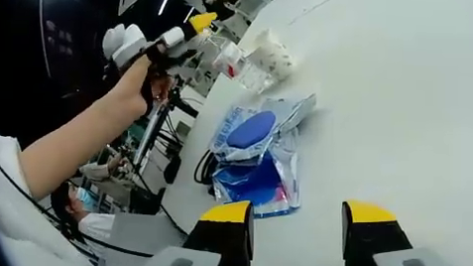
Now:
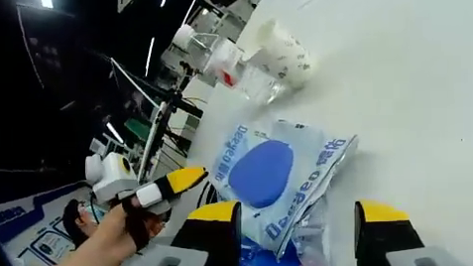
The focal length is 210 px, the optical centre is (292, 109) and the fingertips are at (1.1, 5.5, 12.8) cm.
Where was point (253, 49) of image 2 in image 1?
[251, 48]
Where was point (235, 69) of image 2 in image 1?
[237, 64]
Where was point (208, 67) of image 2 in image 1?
[217, 61]
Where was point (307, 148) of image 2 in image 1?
[285, 111]
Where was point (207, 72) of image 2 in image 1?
[214, 67]
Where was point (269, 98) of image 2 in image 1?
[260, 90]
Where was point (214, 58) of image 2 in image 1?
[222, 54]
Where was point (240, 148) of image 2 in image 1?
[236, 122]
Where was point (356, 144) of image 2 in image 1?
[314, 100]
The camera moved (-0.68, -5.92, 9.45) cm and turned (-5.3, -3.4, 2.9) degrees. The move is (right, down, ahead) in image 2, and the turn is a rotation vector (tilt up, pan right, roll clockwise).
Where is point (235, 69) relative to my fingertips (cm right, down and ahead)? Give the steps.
Match in image 1: (237, 64)
Lens distortion: too large to triangulate
Estimated depth ≈ 27.5 cm
Right of the camera ≈ -7.8 cm
Down from the camera ≈ -5.3 cm
Offset = (right, down, depth) − fingertips = (-7.8, -5.3, 27.5) − (1.1, 5.5, 12.8) = (-8.9, -10.8, 14.7) cm
Would closing now pinch that exact spot? no
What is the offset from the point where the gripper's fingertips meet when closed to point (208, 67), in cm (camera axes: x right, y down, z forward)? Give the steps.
Match in image 1: (217, 61)
Lens distortion: too large to triangulate
Estimated depth ≈ 26.5 cm
Right of the camera ≈ -11.4 cm
Down from the camera ≈ -5.6 cm
Offset = (right, down, depth) − fingertips = (-11.4, -5.6, 26.5) − (1.1, 5.5, 12.8) = (-12.5, -11.1, 13.7) cm
Would closing now pinch that exact spot? no
